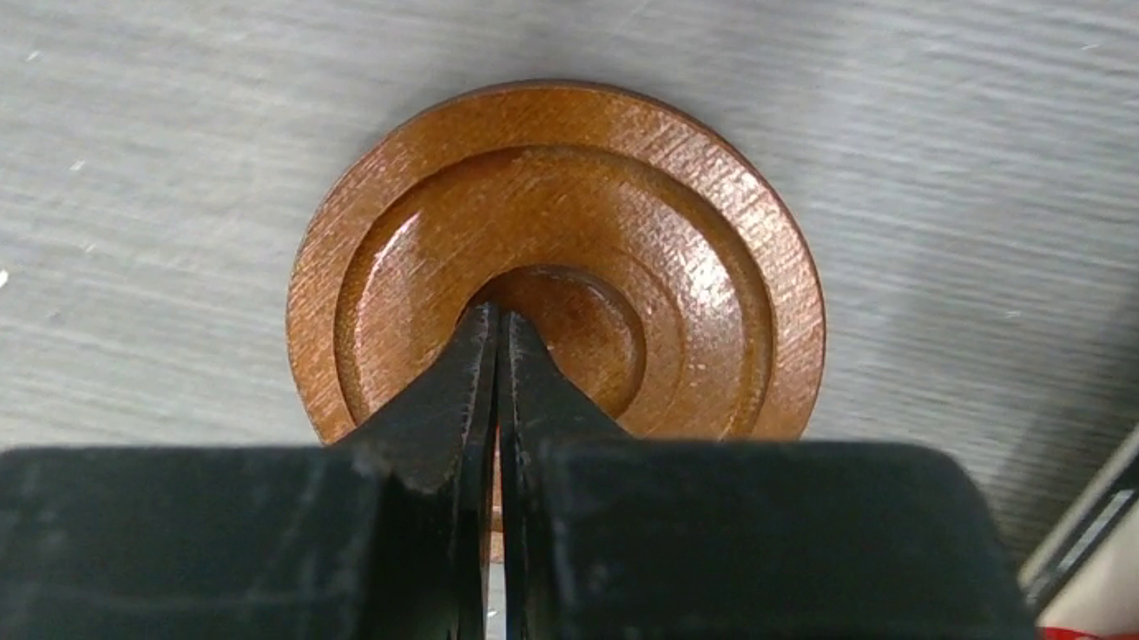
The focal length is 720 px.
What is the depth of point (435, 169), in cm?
13.5
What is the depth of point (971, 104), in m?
0.13
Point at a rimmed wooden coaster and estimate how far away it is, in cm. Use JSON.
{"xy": [551, 198], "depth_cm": 13.7}
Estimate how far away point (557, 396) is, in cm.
9.5
